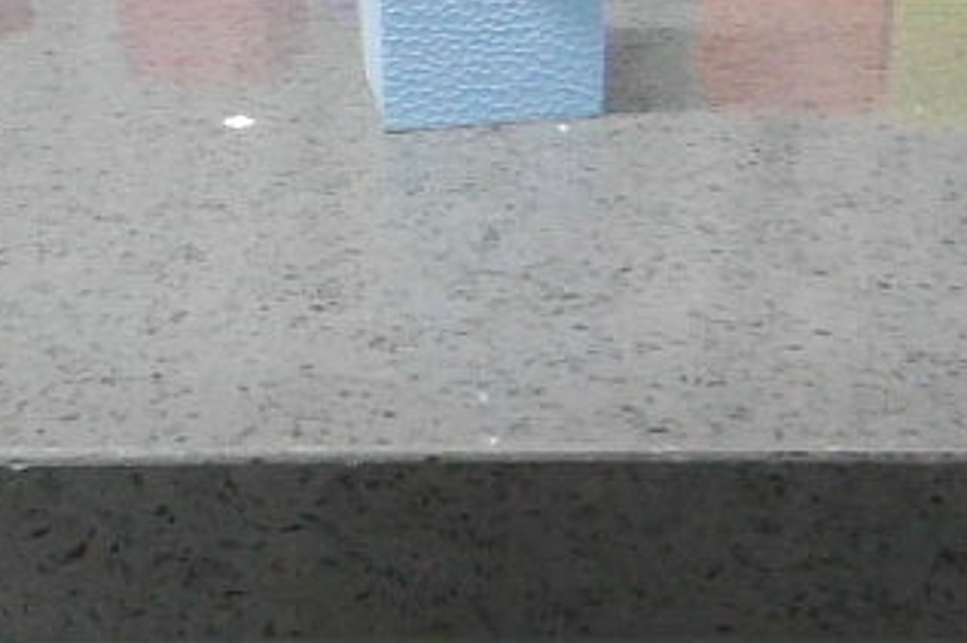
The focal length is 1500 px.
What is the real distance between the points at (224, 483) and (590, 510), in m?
0.063
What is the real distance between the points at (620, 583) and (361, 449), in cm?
5.2
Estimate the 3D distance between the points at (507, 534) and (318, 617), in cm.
3.8
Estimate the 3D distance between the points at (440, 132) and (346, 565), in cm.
15.7
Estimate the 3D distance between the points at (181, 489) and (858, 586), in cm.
12.0
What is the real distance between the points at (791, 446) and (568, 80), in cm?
16.3
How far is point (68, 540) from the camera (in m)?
0.261
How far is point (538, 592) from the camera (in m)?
0.265
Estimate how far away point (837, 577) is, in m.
0.264
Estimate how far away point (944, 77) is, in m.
0.544
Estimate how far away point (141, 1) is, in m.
0.594
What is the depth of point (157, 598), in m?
0.266
